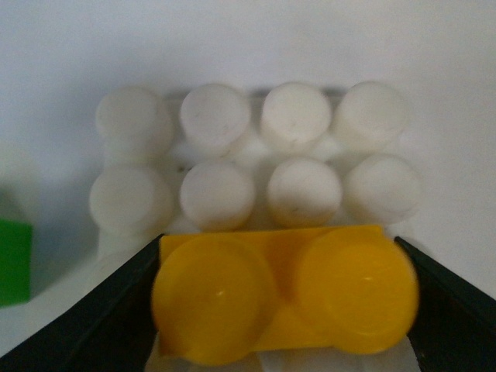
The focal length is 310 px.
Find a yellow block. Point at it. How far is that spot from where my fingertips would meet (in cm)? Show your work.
Where the fingertips would meet: at (278, 246), depth ≈ 10.2 cm
Yellow block: at (235, 294), depth ≈ 6.7 cm
Forward = object depth - fingertip depth = 6.7 - 10.2 = -3.5 cm
Right of the fingertips ≈ -1.3 cm
Down from the fingertips ≈ 0.4 cm
Total distance = √(forward² + right² + down²) = √((-3.5)² + (-1.3)² + 0.4²) = 3.8 cm
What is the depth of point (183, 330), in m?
0.07
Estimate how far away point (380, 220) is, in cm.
10.9
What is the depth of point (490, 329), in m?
0.06
